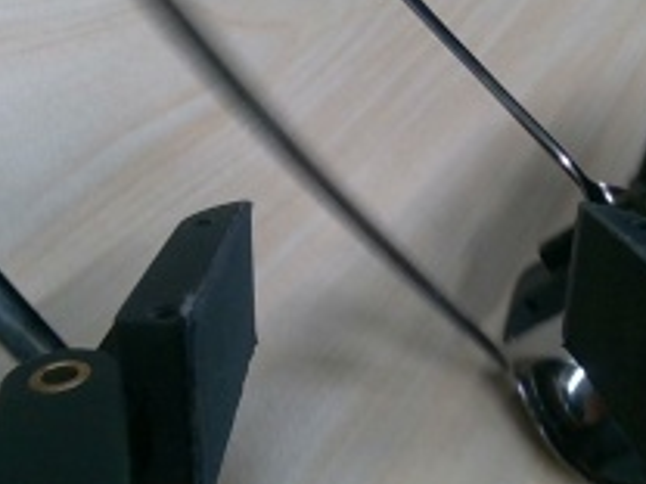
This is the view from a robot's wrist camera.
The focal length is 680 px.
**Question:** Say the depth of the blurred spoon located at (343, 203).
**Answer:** 7.1 inches

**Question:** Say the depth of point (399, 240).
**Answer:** 7.2 inches

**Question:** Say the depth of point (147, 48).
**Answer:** 6.8 inches

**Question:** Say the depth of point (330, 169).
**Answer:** 7.2 inches

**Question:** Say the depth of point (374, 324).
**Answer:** 6.6 inches

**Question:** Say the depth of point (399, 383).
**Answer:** 6.4 inches

